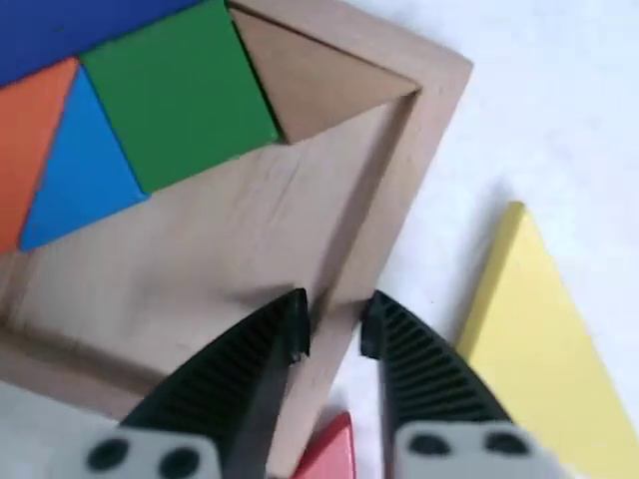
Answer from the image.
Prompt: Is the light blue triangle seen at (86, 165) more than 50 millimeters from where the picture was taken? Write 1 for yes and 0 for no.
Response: 1

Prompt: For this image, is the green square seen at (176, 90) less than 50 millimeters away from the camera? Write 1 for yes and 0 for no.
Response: 0

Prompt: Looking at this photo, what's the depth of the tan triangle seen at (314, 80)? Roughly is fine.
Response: 110 millimeters

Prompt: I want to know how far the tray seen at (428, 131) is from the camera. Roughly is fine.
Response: 111 millimeters

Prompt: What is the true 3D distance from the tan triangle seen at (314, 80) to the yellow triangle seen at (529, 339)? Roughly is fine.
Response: 87 millimeters

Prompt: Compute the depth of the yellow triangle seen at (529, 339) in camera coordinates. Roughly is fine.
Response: 120 millimeters

